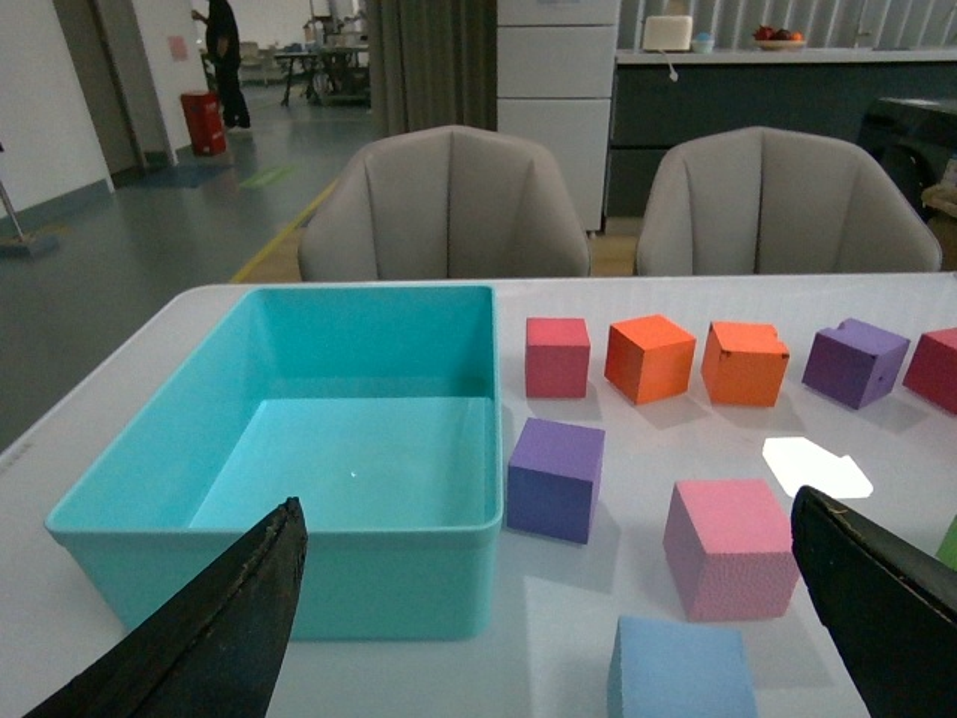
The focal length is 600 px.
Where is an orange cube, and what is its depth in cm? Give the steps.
Pixel: (745, 355)
Opposite edges: (703, 360), (785, 366)
Size in pixels = √((785 - 703)² + (366 - 360)²) = 82 px
Physical size ≈ 7.2 cm
Depth = focal length · physical size / size in pixels = 600 · 7.2 / 82 = 52.7 cm
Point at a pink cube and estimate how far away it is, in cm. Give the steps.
Pixel: (733, 567)
Opposite edges: (728, 481), (733, 620)
Size in pixels = √((733 - 728)² + (620 - 481)²) = 139 px
Physical size ≈ 8.3 cm
Depth = focal length · physical size / size in pixels = 600 · 8.3 / 139 = 35.8 cm
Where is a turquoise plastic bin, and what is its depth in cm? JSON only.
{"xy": [347, 400], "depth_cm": 58.0}
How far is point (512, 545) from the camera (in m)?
0.422
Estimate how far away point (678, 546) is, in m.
0.378
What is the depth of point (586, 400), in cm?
57.9
